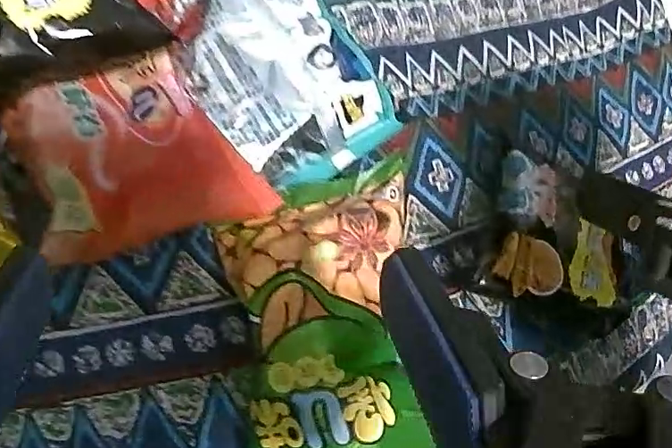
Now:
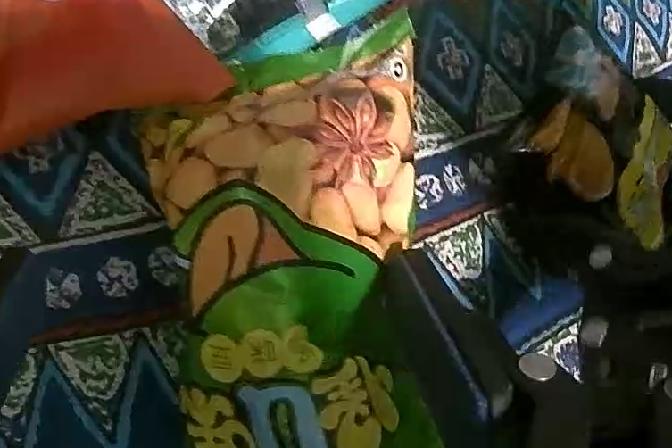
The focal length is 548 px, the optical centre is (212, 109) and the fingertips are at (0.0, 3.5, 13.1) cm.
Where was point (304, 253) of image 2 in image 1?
[332, 312]
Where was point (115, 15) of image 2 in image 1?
[203, 158]
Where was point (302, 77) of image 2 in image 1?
[328, 199]
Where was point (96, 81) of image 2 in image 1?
[190, 203]
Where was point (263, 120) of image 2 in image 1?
[304, 230]
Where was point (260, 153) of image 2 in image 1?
[303, 250]
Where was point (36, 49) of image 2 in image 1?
[146, 180]
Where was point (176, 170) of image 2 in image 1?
[248, 263]
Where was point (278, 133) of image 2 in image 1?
[315, 238]
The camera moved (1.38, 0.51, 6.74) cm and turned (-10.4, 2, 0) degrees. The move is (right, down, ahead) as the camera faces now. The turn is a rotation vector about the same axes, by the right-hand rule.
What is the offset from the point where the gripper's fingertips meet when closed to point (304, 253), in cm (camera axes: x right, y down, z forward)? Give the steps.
Match in image 1: (332, 312)
Lens distortion: too large to triangulate
Estimated depth ~ 10.5 cm
Right of the camera = (x - centre x) * depth / focal length = (304 - 212) * 10.5 / 548 = 1.8 cm
Down from the camera = (y - centre y) * depth / focal length = (253 - 109) * 10.5 / 548 = 2.8 cm
Offset = (right, down, depth) - fingertips = (1.8, 2.8, 10.5) - (0.0, 3.5, 13.1) = (1.8, -0.7, -2.6) cm
Would closing now pinch that exact spot? maybe
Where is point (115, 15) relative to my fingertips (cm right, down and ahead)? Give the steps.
Match in image 1: (203, 158)
Lens distortion: small
Corrected for the turn = (203, 158) rotated by (10.4, -2, 0) degrees = (184, 58)
Parallax in x = 184 - 115 = 69 px
Pixels from centre = 184 - 212 = -28 px
Depth = (focal length * move right - pixels from centre * move ahead) / parallax = (548 * 1.38 - (-28) * 6.74) / 69 = (756.24 - (-188.72)) / 69 = 944.96 / 69 = 13.7 cm
Right of the camera = (x - centre x) * depth / focal length = (115 - 212) * 13.7 / 548 = -2.4 cm
Down from the camera = (y - centre y) * depth / focal length = (15 - 109) * 13.7 / 548 = -2.4 cm
Offset = (right, down, depth) - fingertips = (-2.4, -2.4, 13.7) - (0.0, 3.5, 13.1) = (-2.4, -5.9, 0.6) cm
Would closing now pinch that exact spot? no
